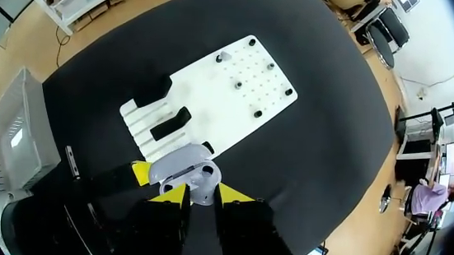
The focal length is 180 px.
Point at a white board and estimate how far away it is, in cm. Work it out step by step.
Position in the image: (222, 107)
Edge pixels: (185, 67), (233, 145)
Span in the image = sqrt((233 - 185)^2 + (145 - 67)^2) = 92 px
True span ≈ 15.8 cm
Distance = focal length * true span / span in the image = 180 * 15.8 / 92 = 30.9 cm
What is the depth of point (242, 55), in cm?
30.9
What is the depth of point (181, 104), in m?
0.287
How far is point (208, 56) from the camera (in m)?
0.303
